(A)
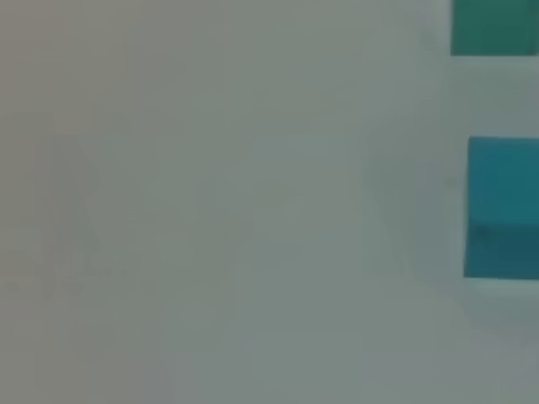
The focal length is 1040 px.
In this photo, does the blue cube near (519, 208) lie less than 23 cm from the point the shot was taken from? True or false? false
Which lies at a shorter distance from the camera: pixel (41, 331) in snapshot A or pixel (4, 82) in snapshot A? pixel (41, 331) in snapshot A
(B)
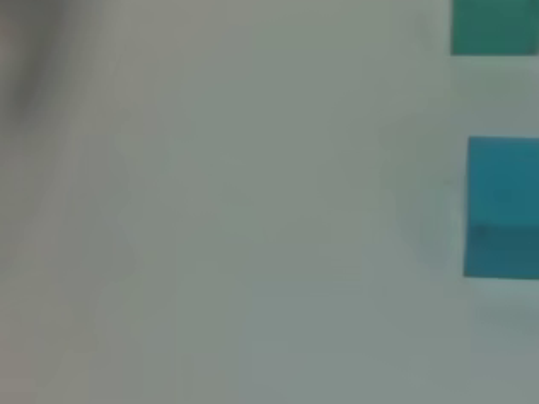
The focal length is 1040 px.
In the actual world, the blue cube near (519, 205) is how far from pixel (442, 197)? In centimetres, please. around 5.5 cm
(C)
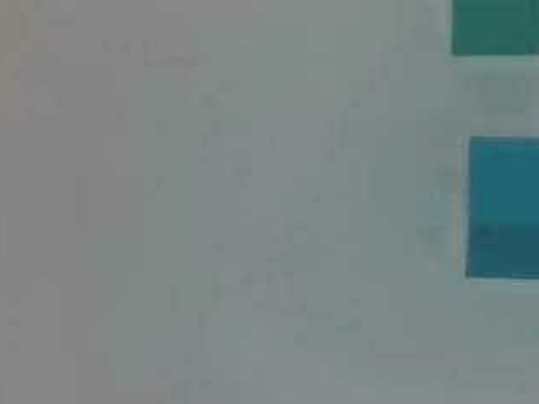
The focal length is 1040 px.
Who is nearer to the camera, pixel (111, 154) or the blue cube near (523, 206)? the blue cube near (523, 206)
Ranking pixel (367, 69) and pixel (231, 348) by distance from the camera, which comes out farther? pixel (367, 69)
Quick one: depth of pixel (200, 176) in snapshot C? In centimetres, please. around 44.3 cm
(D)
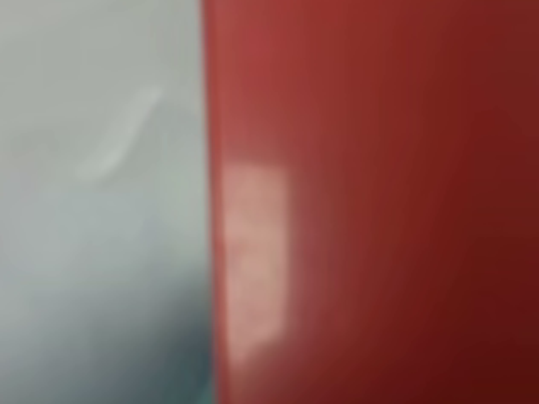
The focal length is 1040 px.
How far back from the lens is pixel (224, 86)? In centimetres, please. around 8.7 cm
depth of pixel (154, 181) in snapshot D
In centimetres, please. around 12.3 cm
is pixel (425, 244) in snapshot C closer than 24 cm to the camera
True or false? false
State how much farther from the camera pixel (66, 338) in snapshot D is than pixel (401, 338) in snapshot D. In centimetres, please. around 3.8 cm
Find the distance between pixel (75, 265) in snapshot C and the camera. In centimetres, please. around 42.1 cm
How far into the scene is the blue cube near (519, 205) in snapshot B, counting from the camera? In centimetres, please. around 37.2 cm
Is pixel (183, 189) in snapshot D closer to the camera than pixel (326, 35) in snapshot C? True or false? true
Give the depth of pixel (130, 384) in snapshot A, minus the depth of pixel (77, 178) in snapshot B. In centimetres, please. -6.2 cm
